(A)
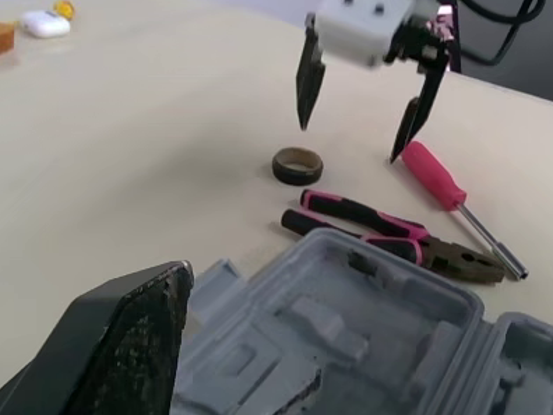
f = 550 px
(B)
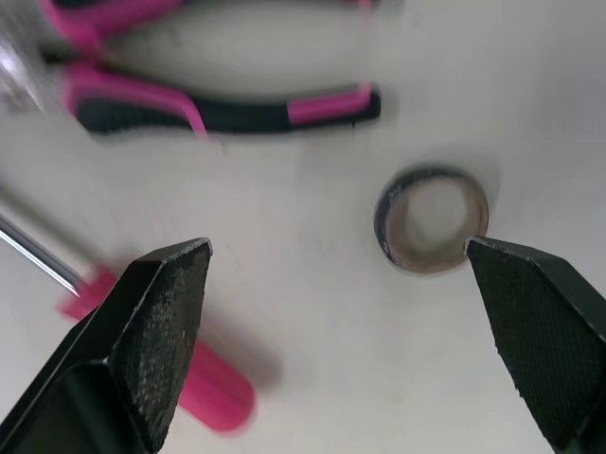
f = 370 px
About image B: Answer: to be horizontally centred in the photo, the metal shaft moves right.
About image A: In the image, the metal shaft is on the right.
